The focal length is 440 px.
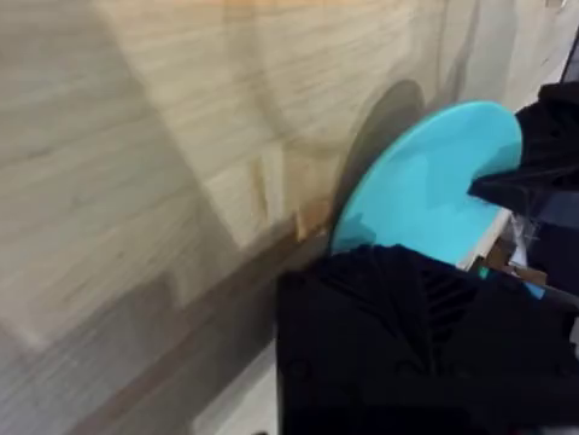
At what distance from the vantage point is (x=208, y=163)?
11.1 centimetres

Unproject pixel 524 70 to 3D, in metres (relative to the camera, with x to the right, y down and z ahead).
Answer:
(0.249, -0.156, 0.484)

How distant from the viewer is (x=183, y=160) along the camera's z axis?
10.4cm

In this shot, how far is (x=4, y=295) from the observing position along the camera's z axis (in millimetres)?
77

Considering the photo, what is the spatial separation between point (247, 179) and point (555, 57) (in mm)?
732

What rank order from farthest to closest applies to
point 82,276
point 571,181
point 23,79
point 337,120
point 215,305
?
point 571,181
point 337,120
point 215,305
point 82,276
point 23,79

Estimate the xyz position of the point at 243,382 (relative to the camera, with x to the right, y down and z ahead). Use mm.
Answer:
(-18, 63, 166)

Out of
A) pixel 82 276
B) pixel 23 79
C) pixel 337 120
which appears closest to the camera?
pixel 23 79

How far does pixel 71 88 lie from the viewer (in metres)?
0.075

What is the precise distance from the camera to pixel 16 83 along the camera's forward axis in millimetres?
68

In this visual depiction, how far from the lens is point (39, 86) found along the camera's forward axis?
2.79 inches

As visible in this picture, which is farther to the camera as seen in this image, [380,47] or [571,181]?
[571,181]

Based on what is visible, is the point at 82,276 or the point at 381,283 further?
the point at 381,283

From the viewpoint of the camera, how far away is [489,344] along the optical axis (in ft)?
0.450

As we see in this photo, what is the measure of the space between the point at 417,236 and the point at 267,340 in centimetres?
8.8

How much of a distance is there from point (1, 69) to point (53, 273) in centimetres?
3.8

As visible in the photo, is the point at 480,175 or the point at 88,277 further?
the point at 480,175

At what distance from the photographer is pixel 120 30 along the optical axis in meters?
0.080

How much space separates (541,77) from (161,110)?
673 mm

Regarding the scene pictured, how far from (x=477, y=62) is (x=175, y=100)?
27.0cm

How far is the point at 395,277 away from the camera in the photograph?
0.557ft

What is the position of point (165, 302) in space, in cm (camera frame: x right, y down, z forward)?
(-3.3, 2.2, 11.4)

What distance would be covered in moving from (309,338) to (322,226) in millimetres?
50
